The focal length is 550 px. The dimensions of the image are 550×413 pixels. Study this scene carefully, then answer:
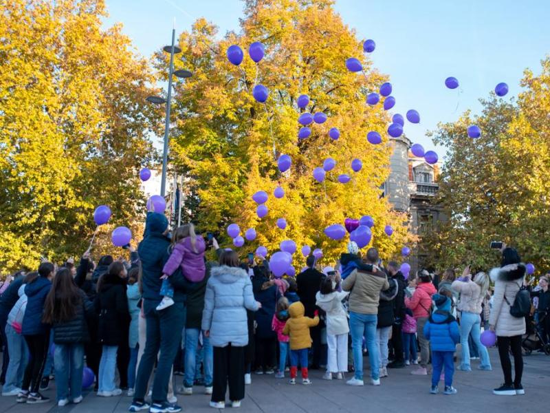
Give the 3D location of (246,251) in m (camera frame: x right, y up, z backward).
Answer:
(-1.12, -1.77, -21.80)

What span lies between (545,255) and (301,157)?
13067 millimetres

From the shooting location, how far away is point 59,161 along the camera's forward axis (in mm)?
22859

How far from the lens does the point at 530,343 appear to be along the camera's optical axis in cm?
1405

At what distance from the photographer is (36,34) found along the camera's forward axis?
81.1 feet

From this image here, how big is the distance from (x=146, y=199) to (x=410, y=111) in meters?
17.2

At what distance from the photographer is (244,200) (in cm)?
2109

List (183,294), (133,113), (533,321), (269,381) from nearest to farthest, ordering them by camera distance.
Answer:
(183,294) → (269,381) → (533,321) → (133,113)

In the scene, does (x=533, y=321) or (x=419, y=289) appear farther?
(x=533, y=321)

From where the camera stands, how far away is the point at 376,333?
9164mm

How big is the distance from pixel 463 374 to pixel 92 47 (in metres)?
22.3

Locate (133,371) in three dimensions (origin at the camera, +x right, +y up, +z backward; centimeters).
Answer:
(-196, -228, -767)

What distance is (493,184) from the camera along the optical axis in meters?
30.0

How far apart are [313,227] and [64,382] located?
49.8 feet

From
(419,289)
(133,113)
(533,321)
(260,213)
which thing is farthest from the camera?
(133,113)

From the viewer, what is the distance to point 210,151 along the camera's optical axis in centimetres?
2475

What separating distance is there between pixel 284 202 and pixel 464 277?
33.8 ft

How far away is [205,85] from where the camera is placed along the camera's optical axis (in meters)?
24.4

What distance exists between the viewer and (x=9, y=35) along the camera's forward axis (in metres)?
23.5

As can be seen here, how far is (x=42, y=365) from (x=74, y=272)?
2.79 m

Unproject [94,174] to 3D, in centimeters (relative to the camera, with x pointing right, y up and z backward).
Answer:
(-840, 149, -2581)

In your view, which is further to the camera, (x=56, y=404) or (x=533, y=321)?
(x=533, y=321)
